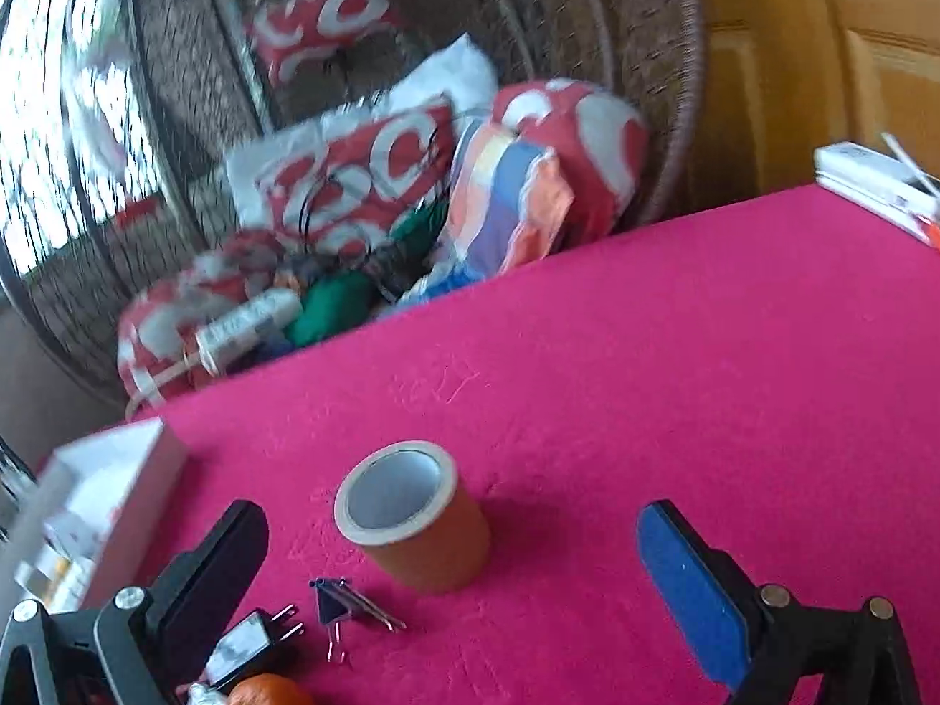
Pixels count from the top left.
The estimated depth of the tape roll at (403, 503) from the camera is 7 in.
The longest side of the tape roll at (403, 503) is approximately 3 in.
